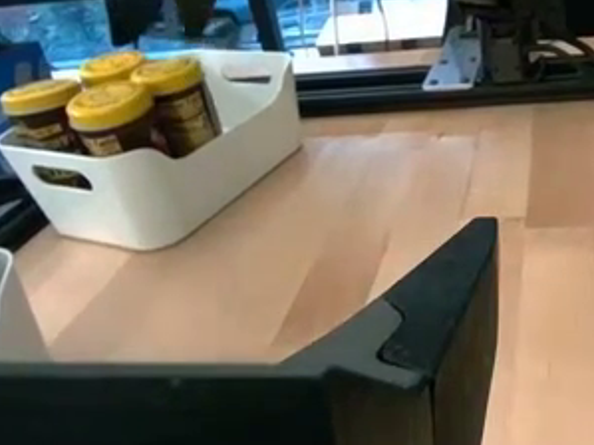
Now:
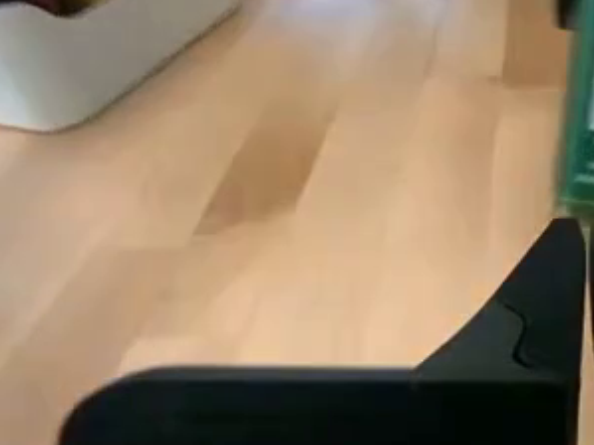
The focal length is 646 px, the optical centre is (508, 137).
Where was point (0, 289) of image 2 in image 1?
hidden
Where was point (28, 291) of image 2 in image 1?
hidden
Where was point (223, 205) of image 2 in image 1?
[297, 320]
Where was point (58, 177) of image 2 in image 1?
[155, 290]
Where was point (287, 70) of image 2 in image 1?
[345, 205]
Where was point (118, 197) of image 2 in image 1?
[207, 309]
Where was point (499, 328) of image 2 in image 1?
on the gripper
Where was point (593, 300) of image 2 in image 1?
on the gripper
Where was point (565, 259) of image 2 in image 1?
on the gripper
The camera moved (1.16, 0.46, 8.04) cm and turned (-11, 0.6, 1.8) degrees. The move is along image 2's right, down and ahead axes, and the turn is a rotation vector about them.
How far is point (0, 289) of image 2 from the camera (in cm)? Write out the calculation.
In image 1: hidden, so can't triangulate
Depth ≈ 28.5 cm
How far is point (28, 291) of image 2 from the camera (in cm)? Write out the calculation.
In image 1: hidden, so can't triangulate
Depth ≈ 28.2 cm
